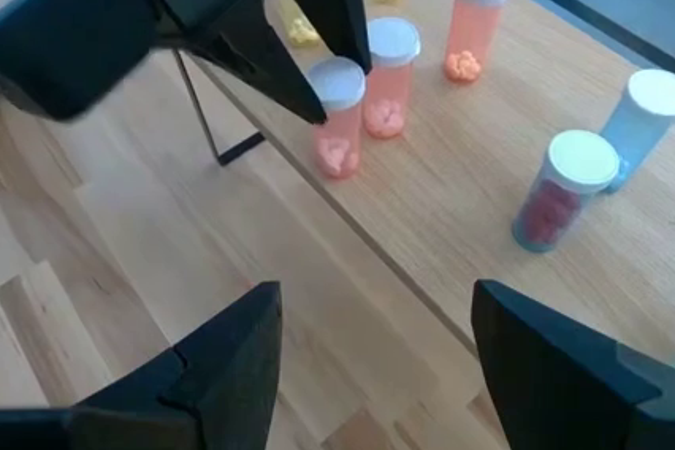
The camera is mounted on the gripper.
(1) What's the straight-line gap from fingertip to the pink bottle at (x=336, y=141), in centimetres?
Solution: 14.8
